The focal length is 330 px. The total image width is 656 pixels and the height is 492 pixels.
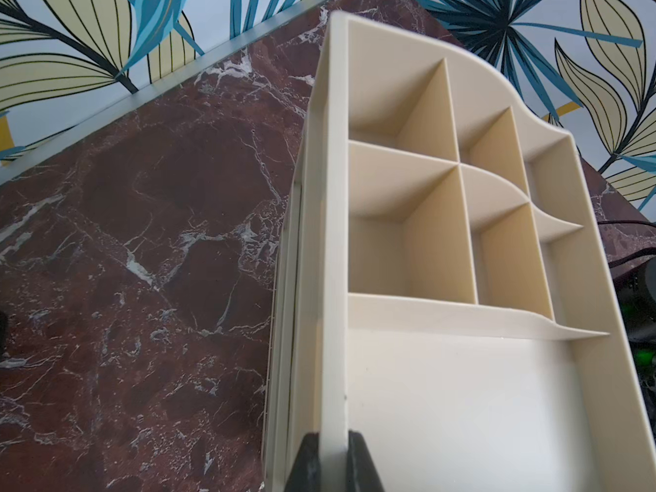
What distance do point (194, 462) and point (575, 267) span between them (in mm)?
348

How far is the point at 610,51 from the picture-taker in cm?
52.8

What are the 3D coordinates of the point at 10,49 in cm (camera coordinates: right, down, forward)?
(-29.9, -17.2, 31.9)

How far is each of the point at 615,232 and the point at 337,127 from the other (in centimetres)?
64.5

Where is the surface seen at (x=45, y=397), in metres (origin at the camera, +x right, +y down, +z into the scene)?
(-0.259, 0.131, 0.300)

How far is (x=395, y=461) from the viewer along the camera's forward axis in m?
0.14

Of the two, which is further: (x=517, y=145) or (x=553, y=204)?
(x=553, y=204)

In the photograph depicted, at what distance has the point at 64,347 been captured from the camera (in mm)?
316

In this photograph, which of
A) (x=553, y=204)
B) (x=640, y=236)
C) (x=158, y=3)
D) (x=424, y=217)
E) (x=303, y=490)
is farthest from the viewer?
(x=640, y=236)

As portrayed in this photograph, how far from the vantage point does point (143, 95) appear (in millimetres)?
442

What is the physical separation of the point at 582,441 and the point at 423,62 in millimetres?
206

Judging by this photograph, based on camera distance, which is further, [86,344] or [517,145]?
[86,344]

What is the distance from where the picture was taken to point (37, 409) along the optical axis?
0.29 m

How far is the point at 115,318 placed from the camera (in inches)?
13.21

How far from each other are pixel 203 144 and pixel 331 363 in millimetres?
403

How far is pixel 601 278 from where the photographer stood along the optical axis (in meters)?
0.18

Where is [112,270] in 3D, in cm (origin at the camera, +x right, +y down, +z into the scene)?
(-22.8, 2.5, 35.0)

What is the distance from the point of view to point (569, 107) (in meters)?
0.61

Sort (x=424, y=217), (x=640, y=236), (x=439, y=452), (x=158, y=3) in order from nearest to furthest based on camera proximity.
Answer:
1. (x=439, y=452)
2. (x=424, y=217)
3. (x=158, y=3)
4. (x=640, y=236)

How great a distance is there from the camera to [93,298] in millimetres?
337

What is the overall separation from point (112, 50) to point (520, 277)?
0.47 meters

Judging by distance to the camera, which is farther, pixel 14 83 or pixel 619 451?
pixel 14 83

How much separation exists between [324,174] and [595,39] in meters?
0.66
